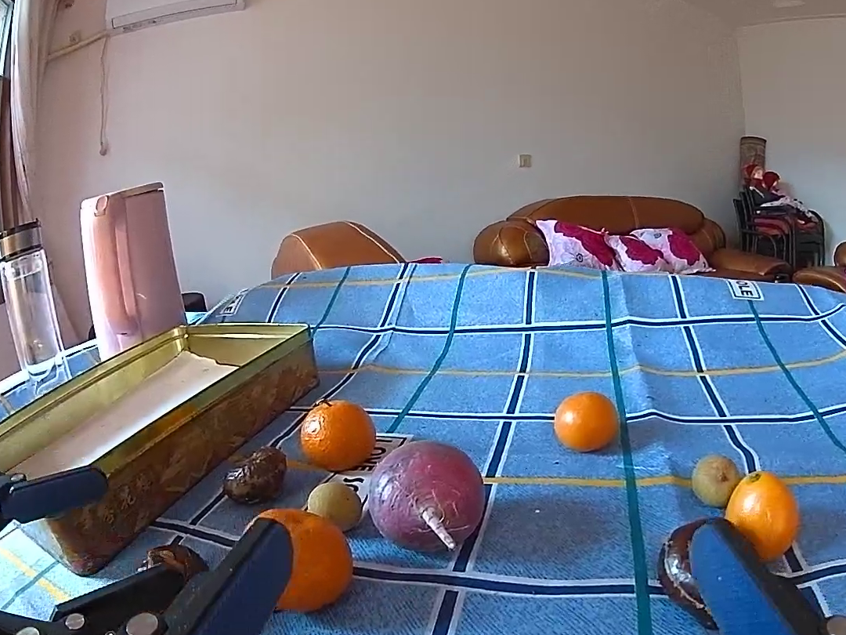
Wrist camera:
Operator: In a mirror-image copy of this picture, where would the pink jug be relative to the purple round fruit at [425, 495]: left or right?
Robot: Right.
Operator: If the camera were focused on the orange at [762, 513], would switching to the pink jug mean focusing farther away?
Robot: Yes.
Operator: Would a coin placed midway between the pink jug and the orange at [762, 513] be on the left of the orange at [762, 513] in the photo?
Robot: Yes.
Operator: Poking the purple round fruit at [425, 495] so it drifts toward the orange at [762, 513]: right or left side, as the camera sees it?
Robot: Left.
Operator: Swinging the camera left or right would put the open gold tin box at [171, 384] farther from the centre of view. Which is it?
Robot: Right.
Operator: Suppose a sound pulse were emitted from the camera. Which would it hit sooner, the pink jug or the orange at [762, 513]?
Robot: The orange.
